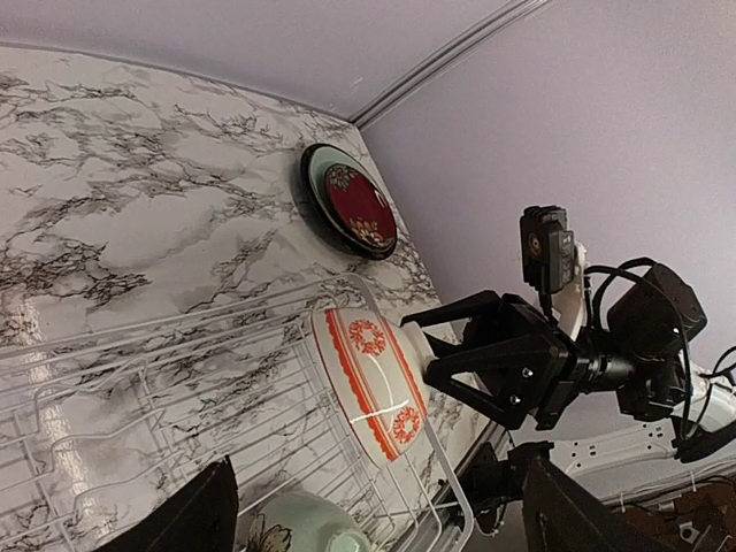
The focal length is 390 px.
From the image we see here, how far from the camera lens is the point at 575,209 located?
64.5 centimetres

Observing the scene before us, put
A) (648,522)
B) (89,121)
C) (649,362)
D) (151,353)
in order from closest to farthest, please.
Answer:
(649,362), (151,353), (89,121), (648,522)

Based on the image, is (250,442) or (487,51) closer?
(250,442)

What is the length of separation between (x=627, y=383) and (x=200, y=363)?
1.257ft

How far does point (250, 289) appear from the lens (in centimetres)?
42.1

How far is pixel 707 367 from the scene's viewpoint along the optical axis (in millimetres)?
527

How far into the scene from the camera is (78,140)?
1.004ft

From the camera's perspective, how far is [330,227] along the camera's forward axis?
53.8 cm

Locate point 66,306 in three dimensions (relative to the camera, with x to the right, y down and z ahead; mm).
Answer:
(-257, 19, 252)

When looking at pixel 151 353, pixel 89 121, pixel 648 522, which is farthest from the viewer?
pixel 648 522

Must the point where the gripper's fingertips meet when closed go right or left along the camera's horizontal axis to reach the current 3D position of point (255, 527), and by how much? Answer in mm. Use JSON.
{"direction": "left", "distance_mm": 100}

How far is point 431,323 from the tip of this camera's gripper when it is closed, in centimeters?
18.1

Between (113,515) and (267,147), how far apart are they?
51.0cm

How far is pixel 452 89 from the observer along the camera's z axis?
0.74m

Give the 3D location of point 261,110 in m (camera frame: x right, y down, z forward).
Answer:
(-0.186, -0.282, 0.575)

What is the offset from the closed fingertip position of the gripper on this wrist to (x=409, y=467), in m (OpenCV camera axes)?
(0.046, 0.200, 0.400)

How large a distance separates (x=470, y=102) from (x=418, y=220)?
0.28 meters

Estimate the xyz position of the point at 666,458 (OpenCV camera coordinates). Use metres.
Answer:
(0.412, 0.248, 0.405)

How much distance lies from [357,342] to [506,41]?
0.75 metres

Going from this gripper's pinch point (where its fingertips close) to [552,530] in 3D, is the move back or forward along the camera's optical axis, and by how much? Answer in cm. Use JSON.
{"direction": "back", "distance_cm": 1.9}

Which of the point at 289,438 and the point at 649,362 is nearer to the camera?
the point at 649,362

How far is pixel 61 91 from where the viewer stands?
0.982ft

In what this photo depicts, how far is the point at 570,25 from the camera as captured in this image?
585mm

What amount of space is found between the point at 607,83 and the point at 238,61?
65.5 cm

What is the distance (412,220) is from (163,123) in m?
0.55

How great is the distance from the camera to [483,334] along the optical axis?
0.940ft

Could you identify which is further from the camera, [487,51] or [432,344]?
[487,51]
